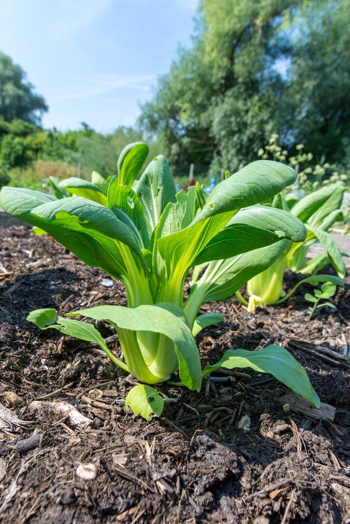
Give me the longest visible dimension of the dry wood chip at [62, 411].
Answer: ~5.0 cm
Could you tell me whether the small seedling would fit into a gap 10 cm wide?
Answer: Yes
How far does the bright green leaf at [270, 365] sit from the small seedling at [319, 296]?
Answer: ~23.4 cm
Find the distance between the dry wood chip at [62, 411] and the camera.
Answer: ~28.9 cm
